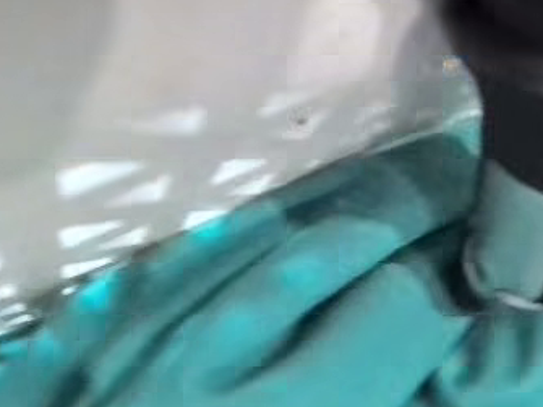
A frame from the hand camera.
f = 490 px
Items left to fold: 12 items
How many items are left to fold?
12 items
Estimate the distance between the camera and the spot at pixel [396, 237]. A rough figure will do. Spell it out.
nine centimetres
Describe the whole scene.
Teal fabric lies in loose folds across the lower part of the view, with a few bright spots of light on it. Above it is a pale greyish surface with slanted white patches of light. Dark, out-of-focus parts come in at the right side, and the whole image is blurry.
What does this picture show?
A blurry close-up of rumpled teal fabric against a pale, shiny surface, with dark parts at the right edge.
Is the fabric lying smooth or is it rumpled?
Rumpled, with deep folds
